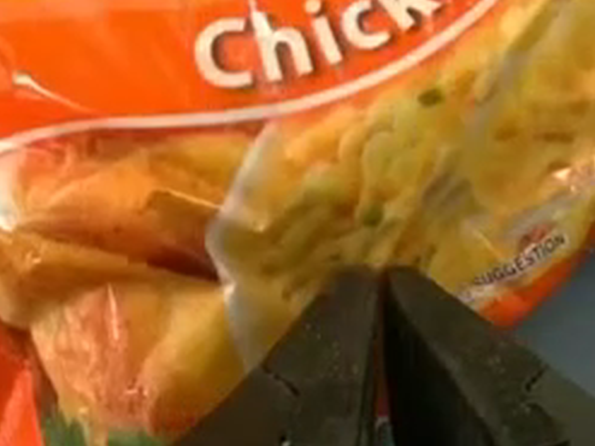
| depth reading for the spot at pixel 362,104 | 10 centimeters. |
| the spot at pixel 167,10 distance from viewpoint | 10 centimeters. |
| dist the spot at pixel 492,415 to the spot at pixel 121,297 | 5 centimeters. |
